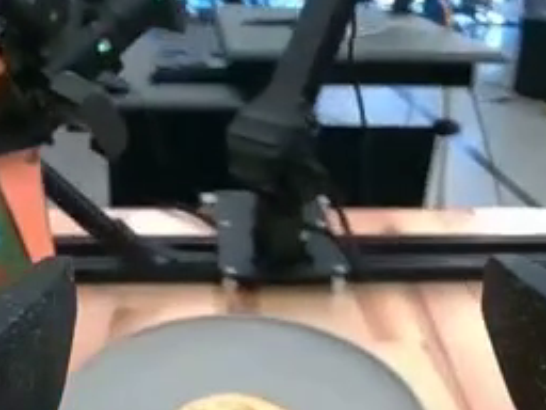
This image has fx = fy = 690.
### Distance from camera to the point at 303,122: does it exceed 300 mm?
yes

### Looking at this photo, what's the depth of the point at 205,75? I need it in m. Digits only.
1.168

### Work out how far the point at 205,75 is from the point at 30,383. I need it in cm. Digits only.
111.4

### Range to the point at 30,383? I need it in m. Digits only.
0.085

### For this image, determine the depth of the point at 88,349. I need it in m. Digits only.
0.583

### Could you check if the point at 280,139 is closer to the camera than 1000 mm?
yes

